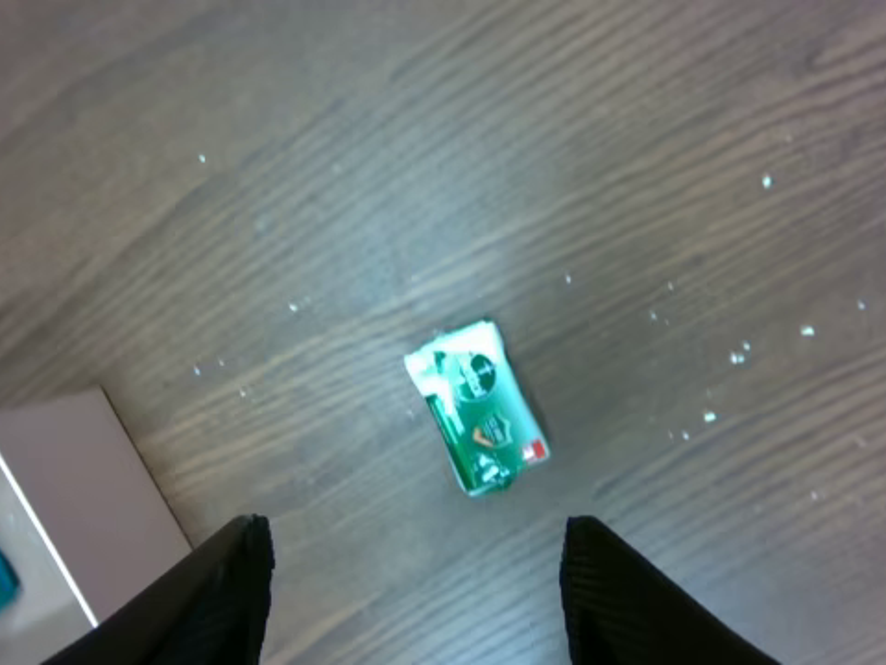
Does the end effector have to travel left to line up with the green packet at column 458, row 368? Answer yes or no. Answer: no
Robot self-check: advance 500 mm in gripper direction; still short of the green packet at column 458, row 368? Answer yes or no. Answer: no
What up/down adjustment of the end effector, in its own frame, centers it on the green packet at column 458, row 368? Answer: down: 89 mm
